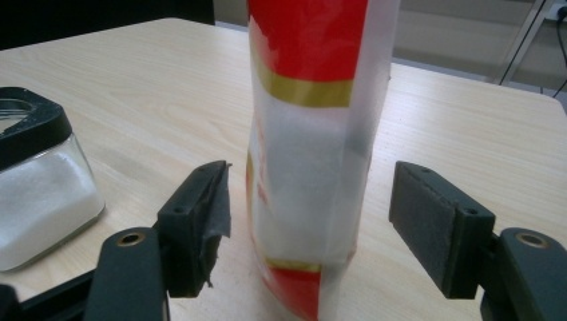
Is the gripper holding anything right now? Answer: No, its jaws are open on either side of a package, with a gap on both sides.
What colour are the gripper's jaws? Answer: The gripper's jaws are black or very dark grey.
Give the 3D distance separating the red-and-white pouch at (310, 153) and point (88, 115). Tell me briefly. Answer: approx 13.6 in
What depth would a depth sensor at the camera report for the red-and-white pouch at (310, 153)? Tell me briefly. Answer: Somewhere near 3.3 in.
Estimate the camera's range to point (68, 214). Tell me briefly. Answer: Somewhere near 7.2 in.
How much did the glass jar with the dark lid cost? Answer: I can't tell from the photo what the jar cost.
